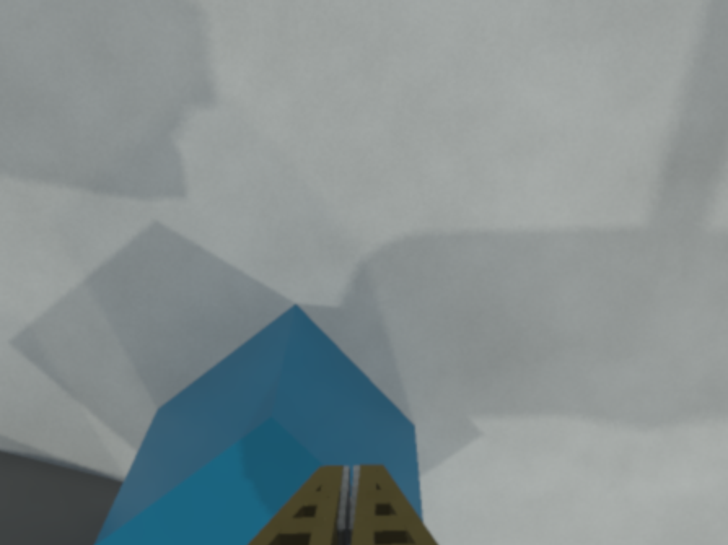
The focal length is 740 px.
Between point (404,191) and the block seen at (248,456), the one that lies farther from the camera is point (404,191).
Between point (453,114) and point (539,501), the one that lies farther from the camera is point (539,501).
A string stretched from point (381,119) to the block seen at (248,456) would measure 9 cm.
From the lens, point (381,119) is about 19 cm away.
